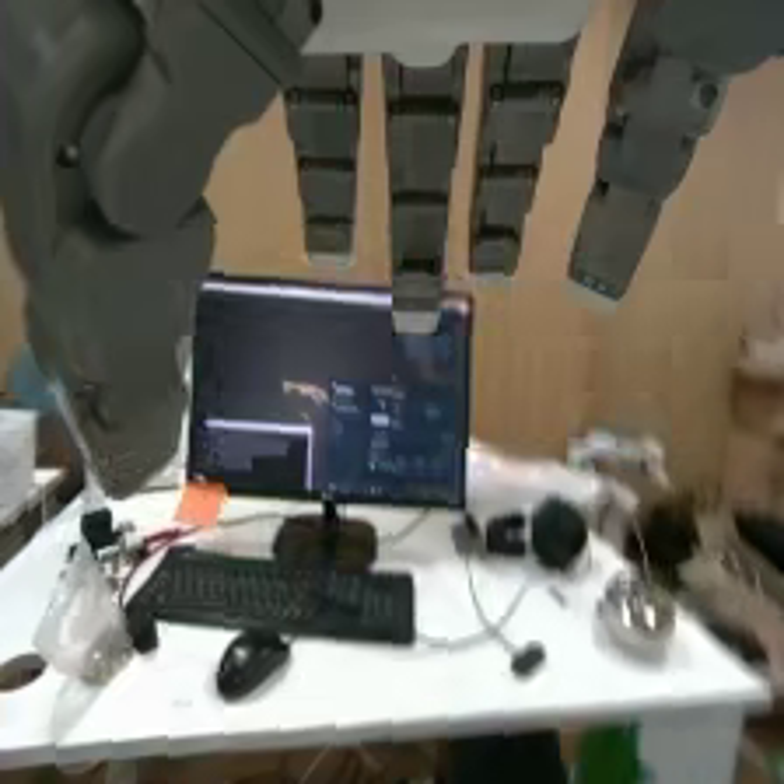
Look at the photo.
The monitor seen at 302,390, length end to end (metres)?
About 0.54 metres
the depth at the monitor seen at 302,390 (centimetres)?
About 94 centimetres
